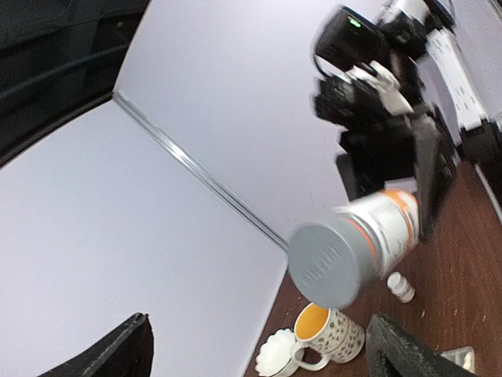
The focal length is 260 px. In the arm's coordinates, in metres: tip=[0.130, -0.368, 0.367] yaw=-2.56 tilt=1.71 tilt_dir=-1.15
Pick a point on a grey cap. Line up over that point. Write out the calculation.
Grey cap: at (332, 262)
Going straight down, the gripper lands: below the image
Error right in the image ≈ 0.033 m
Error up in the image ≈ 0.036 m
Image right, in the arm's axes = (cos(yaw), sin(yaw)) = (cos(-2.56), sin(-2.56)) = (-0.836, -0.549)
Image up, in the arm's axes = (-sin(yaw), cos(yaw)) = (0.549, -0.836)
Move = error right × image right + error up × image up = 0.033 × (-0.836, -0.549) + 0.036 × (0.549, -0.836) = (-0.008, -0.048) m
New position = tip + move = (0.130, -0.368) + (-0.008, -0.048) = (0.122, -0.416) m
Length of the move = √((-0.008)² + (-0.048)²) = 0.049 m
Lined up before the move (within 0.02 m)? 0.049 ≥ 0.02, so no
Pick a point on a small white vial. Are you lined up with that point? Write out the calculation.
Small white vial: at (398, 284)
Going straight down, the gripper lands: below the image
Error right in the image ≈ 0.033 m
Error up in the image ≈ 0.289 m
Image right, in the arm's axes = (cos(yaw), sin(yaw)) = (cos(-2.56), sin(-2.56)) = (-0.836, -0.549)
Image up, in the arm's axes = (-sin(yaw), cos(yaw)) = (0.549, -0.836)
Move = error right × image right + error up × image up = 0.033 × (-0.836, -0.549) + 0.289 × (0.549, -0.836) = (0.131, -0.260) m
New position = tip + move = (0.130, -0.368) + (0.131, -0.260) = (0.261, -0.628) m
Length of the move = √(0.131² + (-0.260)²) = 0.291 m
Lined up (within 0.02 m)? 0.291 ≥ 0.02, so no
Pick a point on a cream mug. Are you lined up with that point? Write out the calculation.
Cream mug: at (323, 330)
Going straight down, the gripper lands: below the image
Error right in the image ≈ -0.105 m
Error up in the image ≈ 0.262 m
Image right, in the arm's axes = (cos(yaw), sin(yaw)) = (cos(-2.56), sin(-2.56)) = (-0.836, -0.549)
Image up, in the arm's axes = (-sin(yaw), cos(yaw)) = (0.549, -0.836)
Move = error right × image right + error up × image up = -0.105 × (-0.836, -0.549) + 0.262 × (0.549, -0.836) = (0.232, -0.161) m
New position = tip + move = (0.130, -0.368) + (0.232, -0.161) = (0.362, -0.529) m
Length of the move = √(0.232² + (-0.161)²) = 0.282 m
Lined up (within 0.02 m)? 0.282 ≥ 0.02, so no
